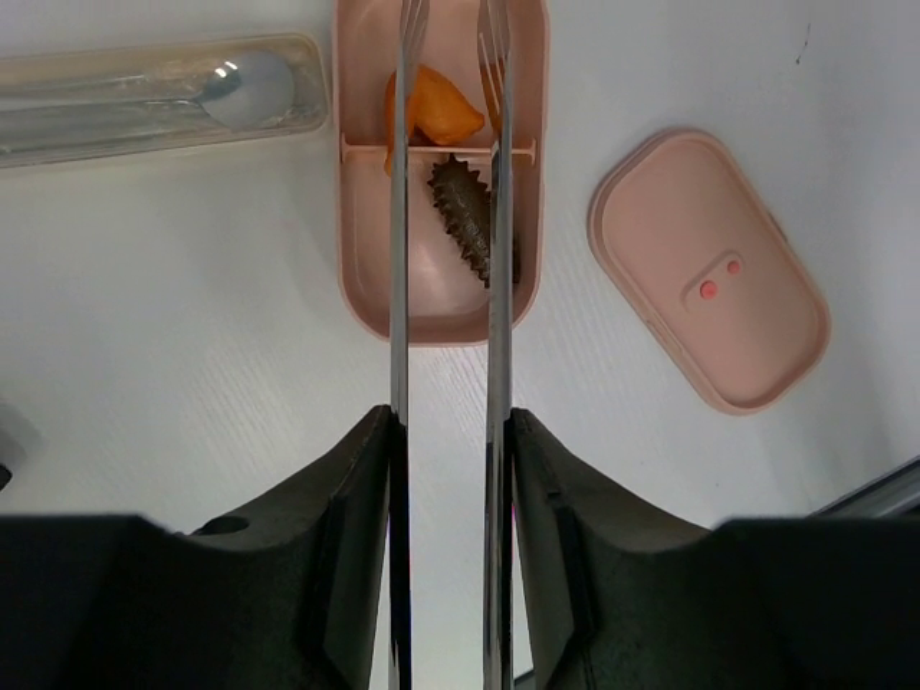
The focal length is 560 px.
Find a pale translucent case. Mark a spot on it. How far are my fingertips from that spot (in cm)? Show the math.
Where the fingertips would meet: at (454, 423), depth ≈ 14.9 cm
Pale translucent case: at (164, 72), depth ≈ 26.7 cm
Forward = object depth − fingertip depth = 26.7 − 14.9 = 11.8 cm
Right of the fingertips ≈ -14.1 cm
Down from the fingertips ≈ -15.3 cm
Distance = √(forward² + right² + down²) = √(11.8² + (-14.1)² + (-15.3)²) = 23.9 cm
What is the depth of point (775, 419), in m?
0.377
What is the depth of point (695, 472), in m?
0.374
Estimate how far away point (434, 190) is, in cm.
29.2
